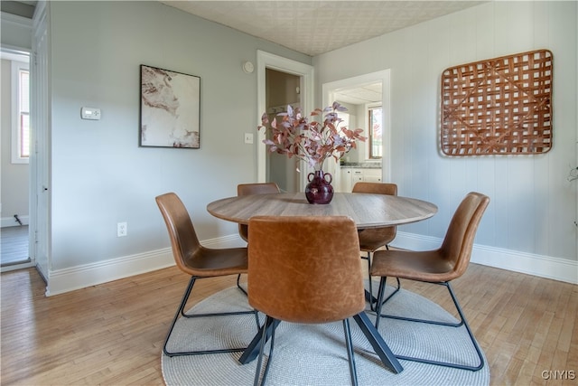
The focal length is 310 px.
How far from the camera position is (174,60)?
2918 mm

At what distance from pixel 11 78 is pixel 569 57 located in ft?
22.3

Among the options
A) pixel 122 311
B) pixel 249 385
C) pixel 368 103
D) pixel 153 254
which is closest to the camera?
pixel 249 385

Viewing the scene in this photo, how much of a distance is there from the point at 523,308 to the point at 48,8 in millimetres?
3897

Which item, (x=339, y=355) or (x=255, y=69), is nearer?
(x=339, y=355)

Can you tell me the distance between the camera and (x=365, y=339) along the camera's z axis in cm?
168

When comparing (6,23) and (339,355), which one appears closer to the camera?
(339,355)

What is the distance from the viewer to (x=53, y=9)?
2246mm

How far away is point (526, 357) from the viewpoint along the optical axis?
59.6 inches

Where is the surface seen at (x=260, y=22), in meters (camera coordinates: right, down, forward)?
(-0.30, -1.78, 3.22)

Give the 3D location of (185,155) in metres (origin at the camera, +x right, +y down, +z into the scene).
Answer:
(-1.02, -0.36, 3.04)

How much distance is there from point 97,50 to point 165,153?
95 cm

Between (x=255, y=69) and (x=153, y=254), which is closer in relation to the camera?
(x=153, y=254)

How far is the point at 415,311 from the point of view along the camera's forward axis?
200 centimetres

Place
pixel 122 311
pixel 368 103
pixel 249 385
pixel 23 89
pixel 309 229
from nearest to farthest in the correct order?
pixel 309 229
pixel 249 385
pixel 122 311
pixel 23 89
pixel 368 103

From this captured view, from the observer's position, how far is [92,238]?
2.52m

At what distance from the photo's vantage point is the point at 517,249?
9.02ft

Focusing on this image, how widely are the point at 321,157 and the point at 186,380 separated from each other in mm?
1253

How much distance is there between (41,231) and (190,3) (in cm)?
244

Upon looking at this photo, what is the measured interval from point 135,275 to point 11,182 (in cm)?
361

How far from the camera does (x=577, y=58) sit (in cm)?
238

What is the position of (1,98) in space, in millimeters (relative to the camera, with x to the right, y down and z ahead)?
(-4267, -1407, 4594)

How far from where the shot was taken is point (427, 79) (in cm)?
321
